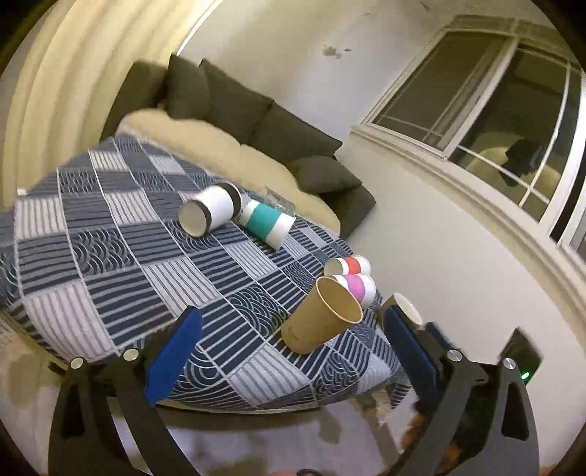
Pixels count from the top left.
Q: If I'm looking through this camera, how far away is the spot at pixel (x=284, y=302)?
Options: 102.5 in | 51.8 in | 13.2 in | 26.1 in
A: 13.2 in
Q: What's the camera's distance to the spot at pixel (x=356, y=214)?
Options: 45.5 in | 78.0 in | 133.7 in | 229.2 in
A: 45.5 in
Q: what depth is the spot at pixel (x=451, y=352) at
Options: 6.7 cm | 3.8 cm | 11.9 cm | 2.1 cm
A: 6.7 cm
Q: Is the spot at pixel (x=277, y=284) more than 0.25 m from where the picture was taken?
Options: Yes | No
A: Yes
